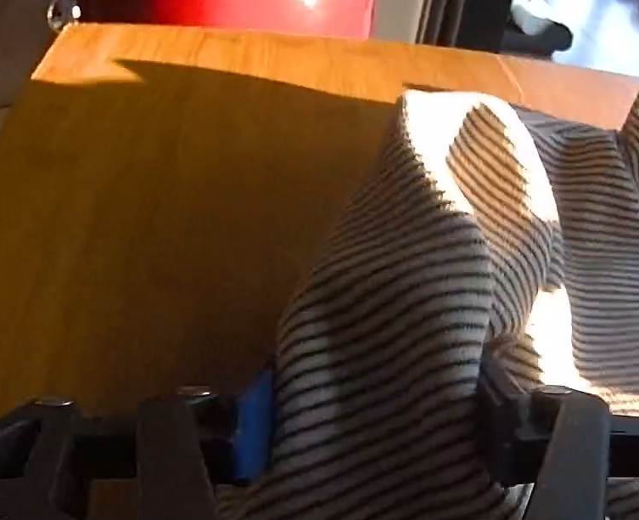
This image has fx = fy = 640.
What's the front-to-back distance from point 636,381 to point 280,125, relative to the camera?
I'd say 4.2 in.
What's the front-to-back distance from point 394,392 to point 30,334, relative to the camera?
I'd say 2.5 in.
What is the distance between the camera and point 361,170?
That's 10.5 in.
